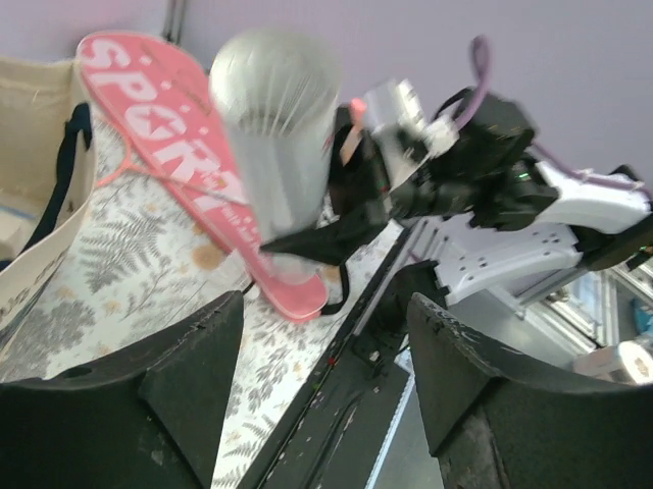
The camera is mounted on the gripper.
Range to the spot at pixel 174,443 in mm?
85 mm

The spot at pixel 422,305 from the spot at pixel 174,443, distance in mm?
78 mm

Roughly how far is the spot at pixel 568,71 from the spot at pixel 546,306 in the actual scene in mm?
540 mm

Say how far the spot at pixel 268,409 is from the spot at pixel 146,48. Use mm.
746 mm

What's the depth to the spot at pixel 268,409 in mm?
533 mm

